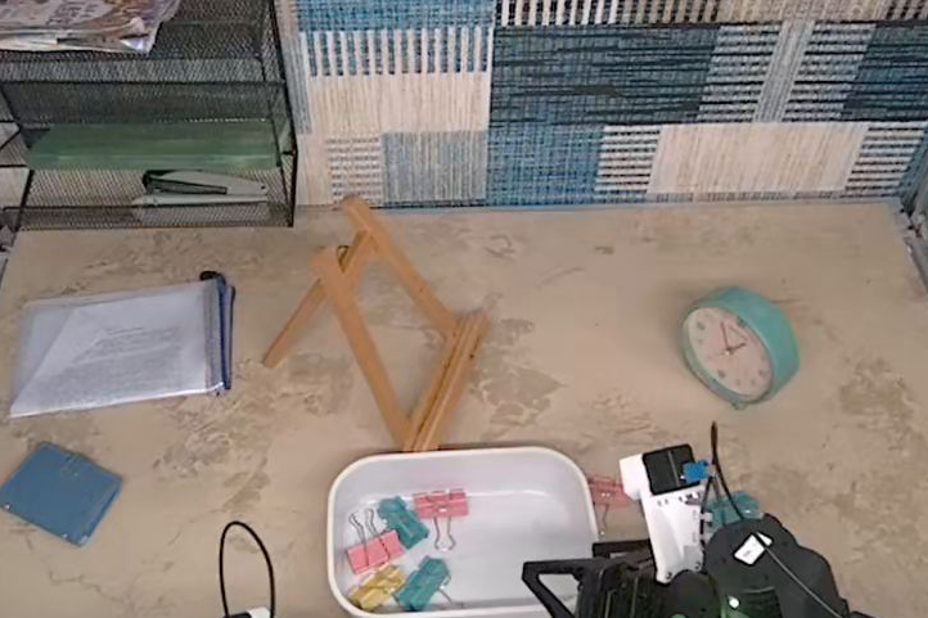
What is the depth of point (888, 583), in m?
0.925
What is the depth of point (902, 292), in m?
1.148
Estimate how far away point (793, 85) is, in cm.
113.2
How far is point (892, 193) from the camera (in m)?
1.262
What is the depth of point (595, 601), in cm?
67.3
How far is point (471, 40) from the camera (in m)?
1.082
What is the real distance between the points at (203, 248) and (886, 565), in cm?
82.1
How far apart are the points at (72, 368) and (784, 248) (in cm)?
85.0
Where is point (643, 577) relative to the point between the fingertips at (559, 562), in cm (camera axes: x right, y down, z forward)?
4.3, -1.6, -10.2
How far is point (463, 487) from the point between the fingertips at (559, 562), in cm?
21.5
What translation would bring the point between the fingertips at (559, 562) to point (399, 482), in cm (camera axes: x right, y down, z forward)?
-13.2, -3.0, 18.6
